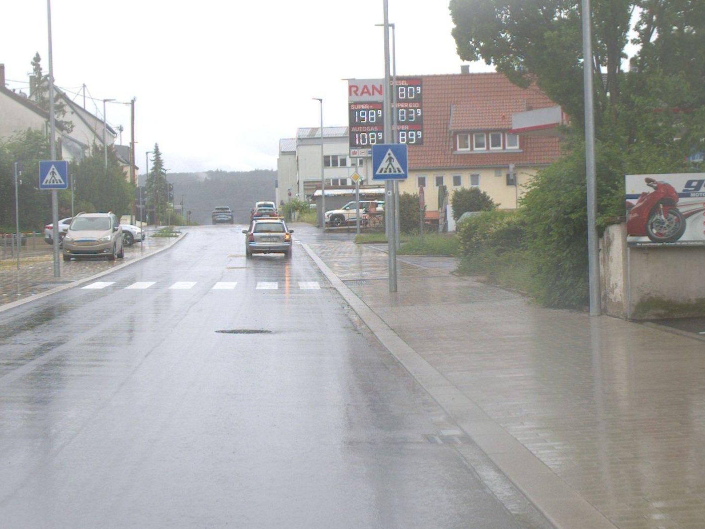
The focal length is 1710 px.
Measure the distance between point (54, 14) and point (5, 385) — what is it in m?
9.82

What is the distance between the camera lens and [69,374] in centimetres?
4579

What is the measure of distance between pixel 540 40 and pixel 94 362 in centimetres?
1547

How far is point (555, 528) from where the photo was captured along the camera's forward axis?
883 cm

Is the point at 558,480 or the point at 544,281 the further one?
the point at 544,281

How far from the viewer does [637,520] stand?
888 cm

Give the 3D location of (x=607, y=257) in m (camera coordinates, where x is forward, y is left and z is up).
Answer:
(25.12, -3.72, 0.10)

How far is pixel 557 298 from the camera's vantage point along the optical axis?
2900 cm

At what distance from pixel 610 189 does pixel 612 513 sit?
54.4 ft

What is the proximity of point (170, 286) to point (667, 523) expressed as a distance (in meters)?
37.9

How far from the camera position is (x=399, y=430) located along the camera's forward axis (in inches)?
1419

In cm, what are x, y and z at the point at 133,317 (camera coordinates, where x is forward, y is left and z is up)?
(4582, 586, -142)

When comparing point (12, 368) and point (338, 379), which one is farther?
point (12, 368)

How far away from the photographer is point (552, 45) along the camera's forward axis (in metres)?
38.1

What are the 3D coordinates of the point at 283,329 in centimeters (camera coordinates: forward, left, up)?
(3602, 144, -135)

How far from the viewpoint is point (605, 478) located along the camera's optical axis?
403 inches

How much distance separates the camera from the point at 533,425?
13.2 meters

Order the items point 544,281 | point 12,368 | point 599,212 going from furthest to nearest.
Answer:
1. point 12,368
2. point 544,281
3. point 599,212

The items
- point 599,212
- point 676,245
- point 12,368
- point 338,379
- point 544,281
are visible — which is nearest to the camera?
point 676,245

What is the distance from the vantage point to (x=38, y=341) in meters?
45.5

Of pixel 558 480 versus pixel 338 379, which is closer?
pixel 558 480

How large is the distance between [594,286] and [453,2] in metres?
11.1

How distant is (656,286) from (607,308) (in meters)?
1.30
